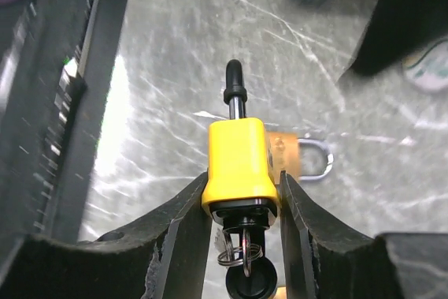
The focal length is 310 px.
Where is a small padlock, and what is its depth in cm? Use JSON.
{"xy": [285, 144], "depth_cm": 39.2}
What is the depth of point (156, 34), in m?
0.402
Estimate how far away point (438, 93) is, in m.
0.500
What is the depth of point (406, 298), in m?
0.030
